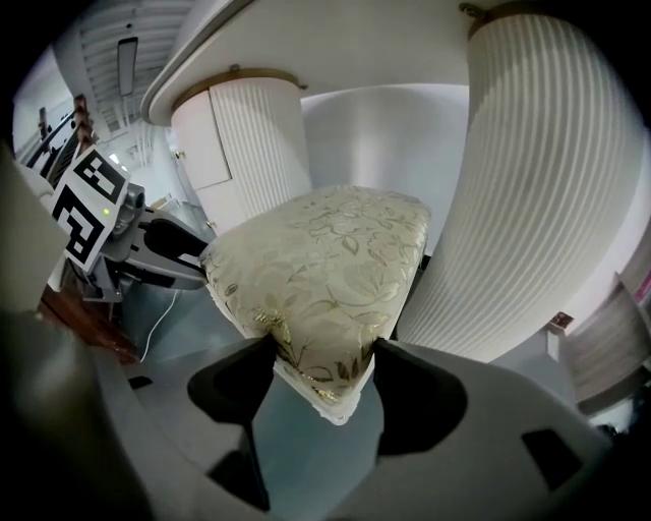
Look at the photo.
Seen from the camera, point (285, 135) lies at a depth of 0.320 meters.
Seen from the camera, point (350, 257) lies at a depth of 0.110 meters.
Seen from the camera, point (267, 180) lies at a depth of 0.358 meters.
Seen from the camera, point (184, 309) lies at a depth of 0.553 meters.
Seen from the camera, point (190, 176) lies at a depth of 0.311 meters.
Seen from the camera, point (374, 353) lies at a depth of 0.076 meters.
